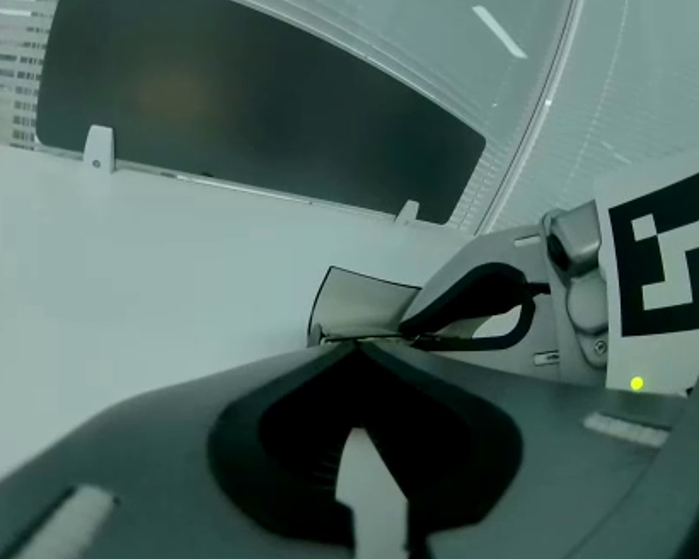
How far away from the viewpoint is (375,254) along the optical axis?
1.186ft

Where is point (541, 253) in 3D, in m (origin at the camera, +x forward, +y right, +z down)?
(0.119, 0.102, -0.010)

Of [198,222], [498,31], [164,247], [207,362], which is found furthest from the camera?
[498,31]

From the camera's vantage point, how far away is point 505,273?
134 mm

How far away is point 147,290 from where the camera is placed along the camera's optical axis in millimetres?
170

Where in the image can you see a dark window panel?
(258, 113)

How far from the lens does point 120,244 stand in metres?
0.186

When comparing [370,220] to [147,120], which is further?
[370,220]

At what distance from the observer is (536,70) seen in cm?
44.6

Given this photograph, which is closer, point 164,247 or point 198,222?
point 164,247

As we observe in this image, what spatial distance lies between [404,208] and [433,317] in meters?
0.366

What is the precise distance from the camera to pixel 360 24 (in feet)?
0.868

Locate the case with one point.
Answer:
(355, 304)

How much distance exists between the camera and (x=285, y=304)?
225mm

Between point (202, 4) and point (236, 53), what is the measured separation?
72 mm

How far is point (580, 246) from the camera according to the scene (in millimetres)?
86

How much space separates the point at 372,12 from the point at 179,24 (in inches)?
10.94

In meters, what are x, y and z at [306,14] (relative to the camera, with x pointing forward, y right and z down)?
(0.230, -0.065, -0.350)

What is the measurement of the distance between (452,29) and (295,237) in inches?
18.83
